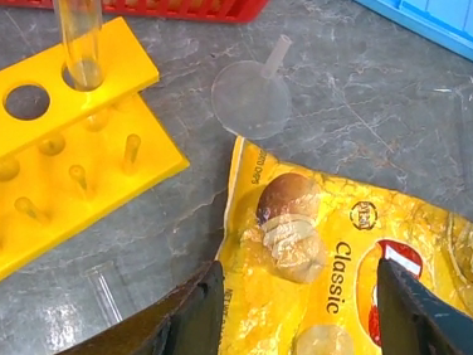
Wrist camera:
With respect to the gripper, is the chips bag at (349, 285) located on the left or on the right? right
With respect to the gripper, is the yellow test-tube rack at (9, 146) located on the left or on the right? left
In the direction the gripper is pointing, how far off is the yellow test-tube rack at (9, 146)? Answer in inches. 4.0 in more.
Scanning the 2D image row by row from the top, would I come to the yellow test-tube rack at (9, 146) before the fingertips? Yes.
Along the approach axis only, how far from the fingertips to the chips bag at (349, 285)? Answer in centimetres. 11.2 cm ahead.
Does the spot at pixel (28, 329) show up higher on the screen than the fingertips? No.
